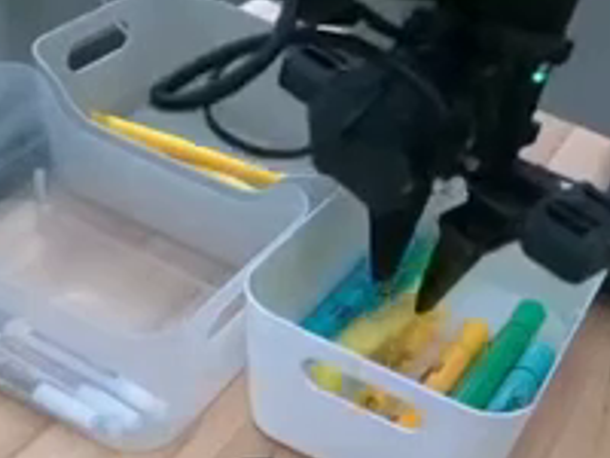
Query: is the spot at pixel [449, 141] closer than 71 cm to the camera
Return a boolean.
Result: True
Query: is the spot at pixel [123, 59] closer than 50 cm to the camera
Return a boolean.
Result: False
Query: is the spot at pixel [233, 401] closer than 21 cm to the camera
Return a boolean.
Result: False
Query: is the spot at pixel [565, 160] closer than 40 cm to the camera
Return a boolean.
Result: False
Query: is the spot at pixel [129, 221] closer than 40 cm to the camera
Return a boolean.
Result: False
